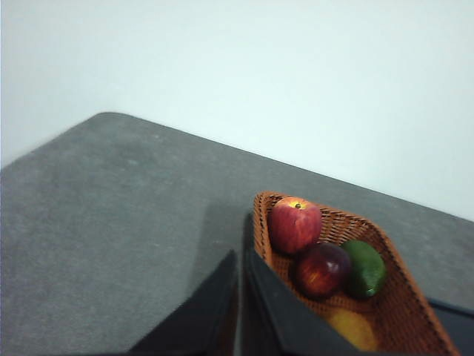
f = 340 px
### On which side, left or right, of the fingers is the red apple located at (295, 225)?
right

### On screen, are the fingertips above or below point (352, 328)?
above

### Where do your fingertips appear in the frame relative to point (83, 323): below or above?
above

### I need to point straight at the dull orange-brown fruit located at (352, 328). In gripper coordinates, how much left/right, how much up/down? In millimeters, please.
98 millimeters right, 164 millimeters down

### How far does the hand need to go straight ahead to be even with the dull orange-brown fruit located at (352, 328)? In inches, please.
roughly 5.3 inches

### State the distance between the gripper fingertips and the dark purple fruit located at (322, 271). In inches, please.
roughly 10.6 inches

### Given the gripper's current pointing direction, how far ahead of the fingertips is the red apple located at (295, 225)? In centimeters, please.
roughly 26.2 centimeters

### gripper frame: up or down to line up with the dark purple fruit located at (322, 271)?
down

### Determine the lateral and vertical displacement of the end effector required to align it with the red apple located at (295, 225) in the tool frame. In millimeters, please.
64 millimeters right, 127 millimeters down

